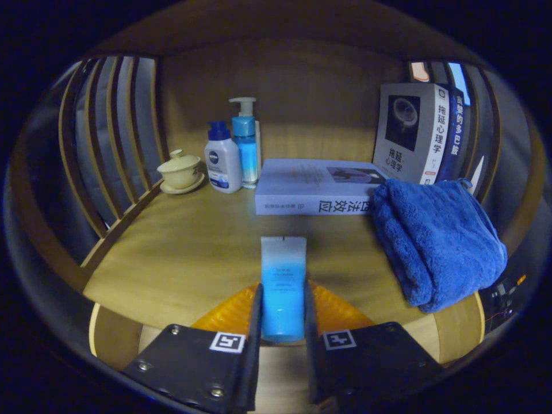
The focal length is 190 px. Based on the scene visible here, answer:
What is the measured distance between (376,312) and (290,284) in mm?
89

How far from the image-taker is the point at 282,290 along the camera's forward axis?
12.4 cm

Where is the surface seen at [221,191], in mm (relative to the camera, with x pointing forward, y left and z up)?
(316, 94, 32)

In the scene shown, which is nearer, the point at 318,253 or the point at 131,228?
the point at 318,253

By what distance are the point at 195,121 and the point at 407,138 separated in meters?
0.39

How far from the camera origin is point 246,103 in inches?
10.57

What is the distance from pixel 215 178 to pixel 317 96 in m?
0.26

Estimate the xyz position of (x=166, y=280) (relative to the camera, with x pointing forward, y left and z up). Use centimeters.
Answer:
(16.1, 11.8, -8.7)

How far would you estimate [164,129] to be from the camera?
32.1 cm

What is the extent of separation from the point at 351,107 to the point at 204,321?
420 mm

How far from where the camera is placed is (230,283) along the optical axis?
0.16 m

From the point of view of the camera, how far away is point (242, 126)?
0.869 ft

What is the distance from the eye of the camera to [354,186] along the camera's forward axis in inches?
10.33

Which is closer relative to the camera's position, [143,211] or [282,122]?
[143,211]

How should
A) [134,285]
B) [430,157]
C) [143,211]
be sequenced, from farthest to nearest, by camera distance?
[143,211] → [430,157] → [134,285]

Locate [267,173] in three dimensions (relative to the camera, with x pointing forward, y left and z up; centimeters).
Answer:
(30.7, 1.5, 6.4)

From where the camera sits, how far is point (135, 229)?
9.16 inches

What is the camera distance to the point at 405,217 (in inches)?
6.13

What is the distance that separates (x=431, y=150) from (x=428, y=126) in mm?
41

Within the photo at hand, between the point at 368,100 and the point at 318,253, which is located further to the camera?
the point at 368,100

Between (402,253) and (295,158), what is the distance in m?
0.30

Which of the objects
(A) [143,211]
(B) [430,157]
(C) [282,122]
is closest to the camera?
(B) [430,157]

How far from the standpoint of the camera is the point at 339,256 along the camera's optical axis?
7.45 inches
